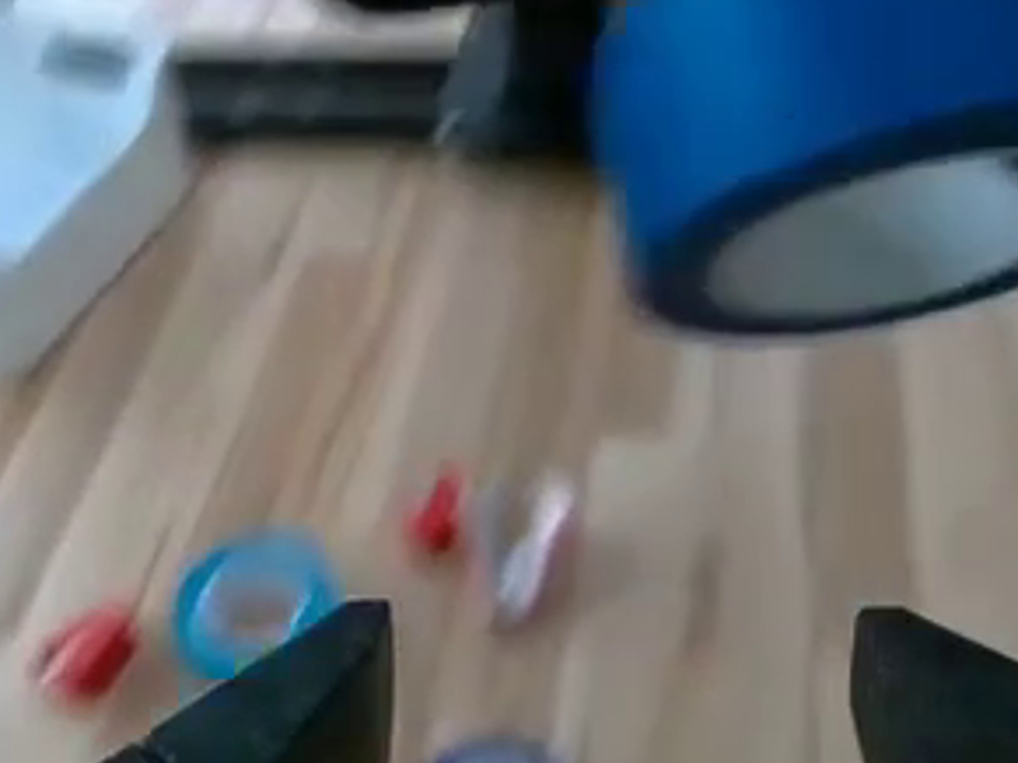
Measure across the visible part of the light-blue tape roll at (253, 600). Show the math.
Real size ≈ 6.6 cm
Edge pixels: (177, 642), (321, 549)
Size in the image = sqrt((321 - 177)^2 + (642 - 549)^2) = 171 px
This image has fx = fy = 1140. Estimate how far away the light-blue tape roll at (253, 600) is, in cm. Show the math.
Distance from the camera = focal length * real size / size in the image = 1140 * 6.6 / 171 = 44.0 cm
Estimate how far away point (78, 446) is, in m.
0.540
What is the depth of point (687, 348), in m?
0.546
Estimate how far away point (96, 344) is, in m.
0.584
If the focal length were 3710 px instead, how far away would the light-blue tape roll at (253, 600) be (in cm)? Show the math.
Distance from the camera = focal length * real size / size in the image = 3710 * 6.6 / 171 = 143.2 cm
